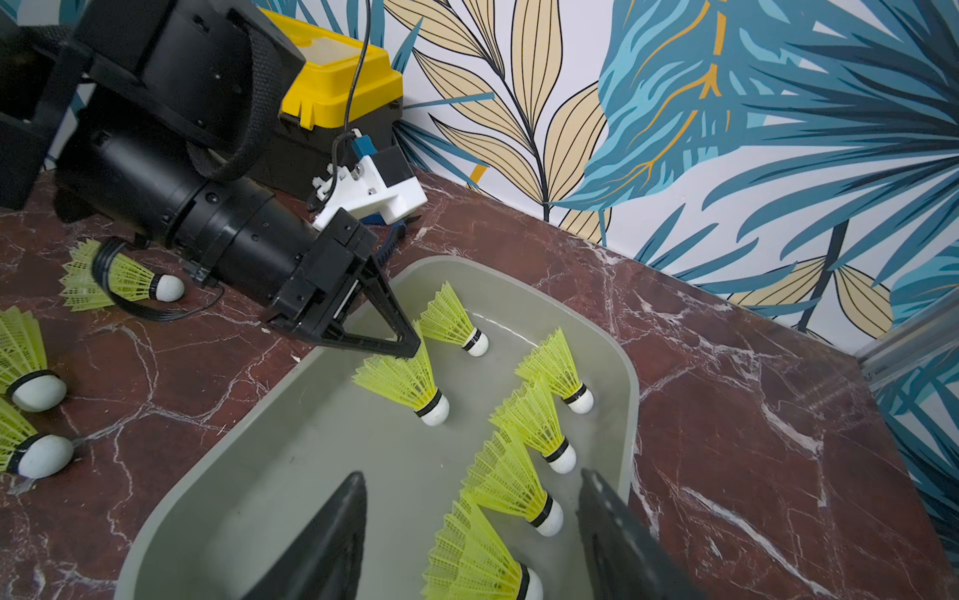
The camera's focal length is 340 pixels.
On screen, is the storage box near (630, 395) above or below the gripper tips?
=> above
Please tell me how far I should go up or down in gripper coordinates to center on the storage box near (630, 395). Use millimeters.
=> 123 mm down
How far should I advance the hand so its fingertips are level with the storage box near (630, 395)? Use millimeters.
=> approx. 173 mm
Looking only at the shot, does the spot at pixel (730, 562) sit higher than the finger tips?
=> no
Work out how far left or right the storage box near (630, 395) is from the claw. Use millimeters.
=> 141 mm right
